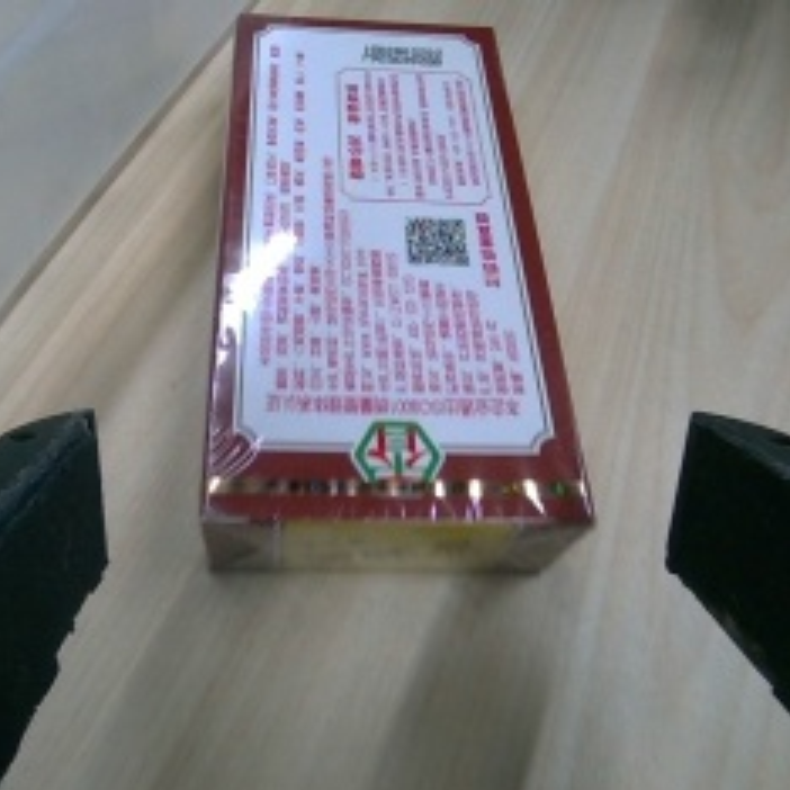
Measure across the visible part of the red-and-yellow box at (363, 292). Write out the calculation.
Actual span ≈ 5.7 cm
Opposite edges: (220, 291), (547, 295)
Apparent span = √((547 − 220)² + (295 − 291)²) = 327 px
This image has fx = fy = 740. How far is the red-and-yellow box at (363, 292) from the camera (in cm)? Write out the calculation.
Distance = focal length × actual span ÷ apparent span = 740 × 5.7 ÷ 327 = 12.9 cm
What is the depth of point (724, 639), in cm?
12.8
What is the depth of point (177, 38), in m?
0.166
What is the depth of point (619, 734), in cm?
11.9
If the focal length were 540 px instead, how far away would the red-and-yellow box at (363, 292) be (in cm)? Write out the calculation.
Distance = focal length × actual span ÷ apparent span = 540 × 5.7 ÷ 327 = 9.4 cm
